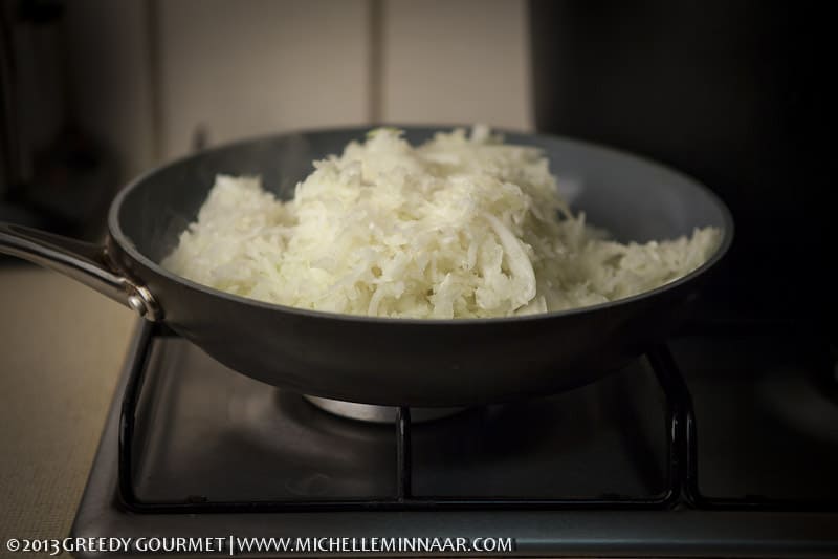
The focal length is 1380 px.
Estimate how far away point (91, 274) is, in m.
0.601
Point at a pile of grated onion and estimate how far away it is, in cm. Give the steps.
Pixel: (423, 236)
Endpoints: (184, 232), (717, 244)
Size in pixels = √((717 - 184)² + (244 - 232)²) = 533 px
Actual size ≈ 24.3 cm
Distance = focal length × actual size / size in pixels = 1380 × 24.3 / 533 = 62.9 cm
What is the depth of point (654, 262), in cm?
65.8
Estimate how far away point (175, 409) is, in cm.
67.3
